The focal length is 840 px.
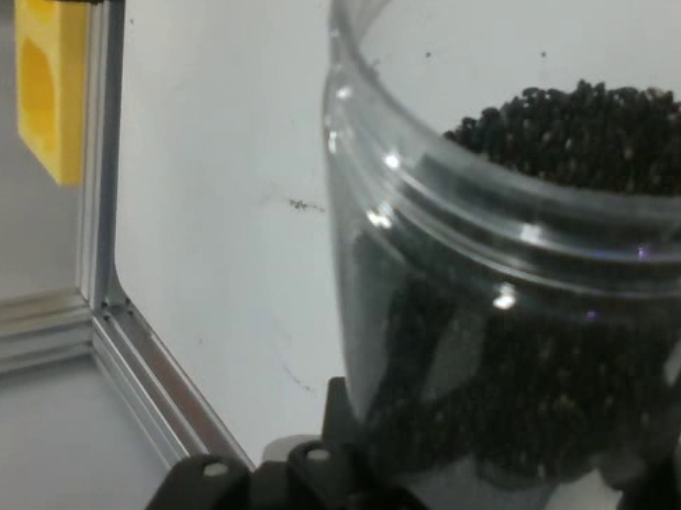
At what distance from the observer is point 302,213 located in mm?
511

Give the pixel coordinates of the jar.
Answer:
(546,293)

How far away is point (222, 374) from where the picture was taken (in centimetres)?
63.6

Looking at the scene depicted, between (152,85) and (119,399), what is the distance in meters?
0.411

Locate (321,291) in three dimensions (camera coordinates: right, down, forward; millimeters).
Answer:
(-11, 22, 507)

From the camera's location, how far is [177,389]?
0.881 metres

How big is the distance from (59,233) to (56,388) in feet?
0.996

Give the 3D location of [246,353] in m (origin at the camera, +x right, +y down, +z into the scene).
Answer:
(-0.067, 0.070, 0.600)

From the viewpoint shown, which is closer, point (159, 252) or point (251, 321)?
point (251, 321)

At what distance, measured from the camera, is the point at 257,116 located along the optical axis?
53.6 cm

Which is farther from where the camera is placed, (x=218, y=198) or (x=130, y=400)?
(x=130, y=400)

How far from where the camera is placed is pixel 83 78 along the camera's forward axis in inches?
33.43

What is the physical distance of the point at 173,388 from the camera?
883 millimetres

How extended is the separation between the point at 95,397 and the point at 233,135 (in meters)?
0.477

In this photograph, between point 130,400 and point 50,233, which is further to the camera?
point 50,233

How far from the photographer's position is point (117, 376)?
918 millimetres

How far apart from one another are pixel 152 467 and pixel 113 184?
294mm

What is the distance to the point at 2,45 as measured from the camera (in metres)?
1.529
